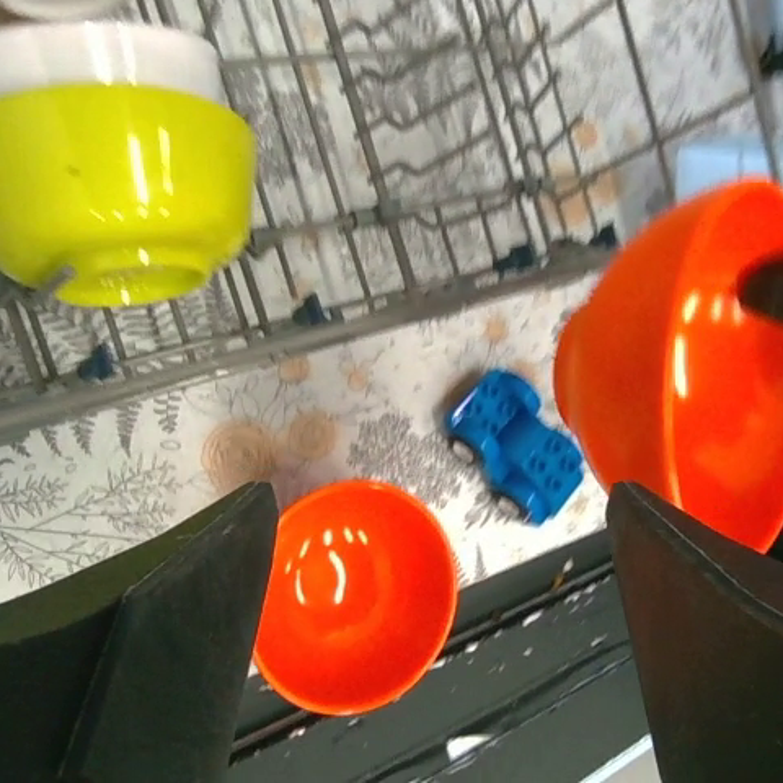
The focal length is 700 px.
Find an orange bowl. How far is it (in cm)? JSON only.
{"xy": [359, 607], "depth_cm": 37.0}
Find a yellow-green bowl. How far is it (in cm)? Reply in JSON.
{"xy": [100, 172], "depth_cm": 22.7}
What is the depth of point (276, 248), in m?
0.392
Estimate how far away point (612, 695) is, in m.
0.487
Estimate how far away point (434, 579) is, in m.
0.368
